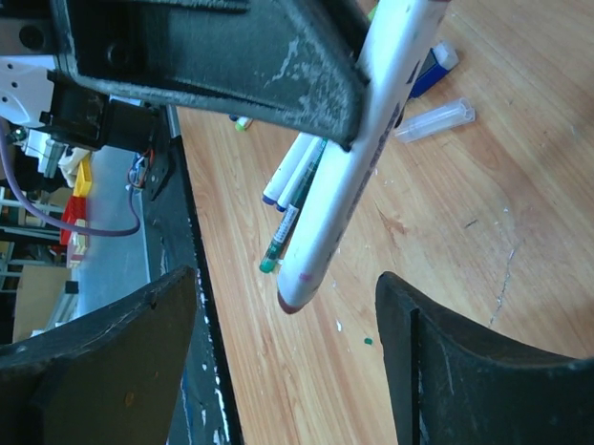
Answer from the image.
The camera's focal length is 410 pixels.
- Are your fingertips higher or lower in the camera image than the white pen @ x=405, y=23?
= lower
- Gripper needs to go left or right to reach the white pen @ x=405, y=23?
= right
